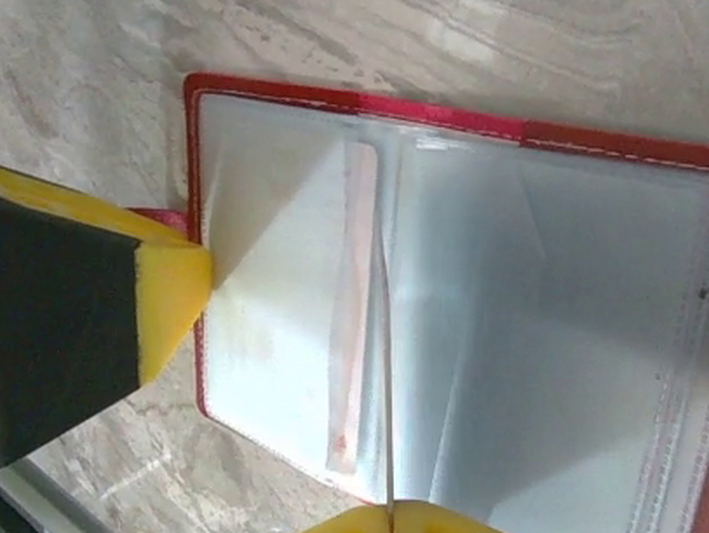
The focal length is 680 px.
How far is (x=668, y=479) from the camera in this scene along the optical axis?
125 millimetres

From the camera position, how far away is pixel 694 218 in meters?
0.112

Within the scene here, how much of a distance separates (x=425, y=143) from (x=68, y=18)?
141 mm

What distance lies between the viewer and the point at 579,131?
12.2cm

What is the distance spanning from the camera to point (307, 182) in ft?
0.526

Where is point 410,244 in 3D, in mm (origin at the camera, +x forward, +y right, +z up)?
(145, 12, 5)

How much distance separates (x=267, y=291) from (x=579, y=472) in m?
0.087

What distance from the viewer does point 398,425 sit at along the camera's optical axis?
0.529ft

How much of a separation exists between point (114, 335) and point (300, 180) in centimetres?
5.5

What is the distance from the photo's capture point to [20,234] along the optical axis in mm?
138

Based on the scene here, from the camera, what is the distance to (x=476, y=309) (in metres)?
0.138

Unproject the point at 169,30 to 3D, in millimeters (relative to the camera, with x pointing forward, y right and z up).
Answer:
(189, -50, 64)

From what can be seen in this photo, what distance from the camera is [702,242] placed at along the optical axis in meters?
0.112

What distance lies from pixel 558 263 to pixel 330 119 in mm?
63

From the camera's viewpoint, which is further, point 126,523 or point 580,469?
point 126,523

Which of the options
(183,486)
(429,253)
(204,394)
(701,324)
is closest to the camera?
(701,324)

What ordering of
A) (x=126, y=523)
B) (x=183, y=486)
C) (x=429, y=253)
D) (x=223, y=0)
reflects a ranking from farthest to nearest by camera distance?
(x=126, y=523) > (x=183, y=486) > (x=223, y=0) > (x=429, y=253)

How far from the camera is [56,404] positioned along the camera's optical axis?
152 mm

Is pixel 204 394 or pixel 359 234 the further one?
pixel 204 394

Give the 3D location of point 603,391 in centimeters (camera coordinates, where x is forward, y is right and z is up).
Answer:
(12.7, 4.7, -2.4)

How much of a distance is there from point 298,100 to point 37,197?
0.216 ft

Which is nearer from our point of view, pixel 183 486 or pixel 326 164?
pixel 326 164
